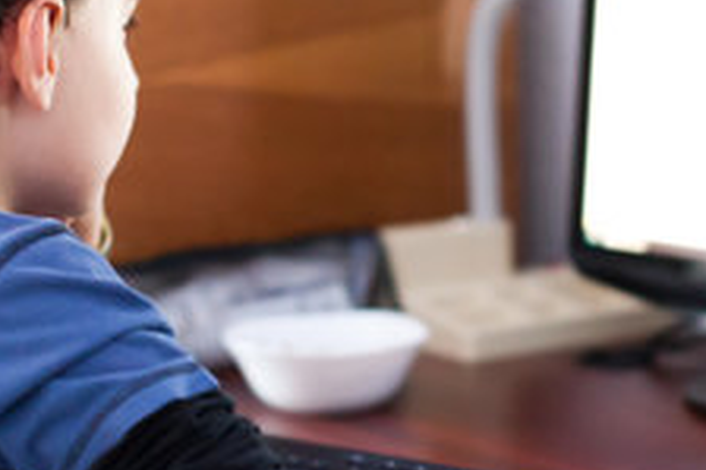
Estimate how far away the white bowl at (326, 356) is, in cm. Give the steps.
Endpoints: (224, 347), (428, 334)
Physical size ≈ 15.1 cm
Size in pixels = sqrt((428 - 224)^2 + (347 - 334)^2) = 204 px
Focal length ≈ 1750 px
Depth = focal length * physical size / size in pixels = 1750 * 15.1 / 204 = 129.5 cm
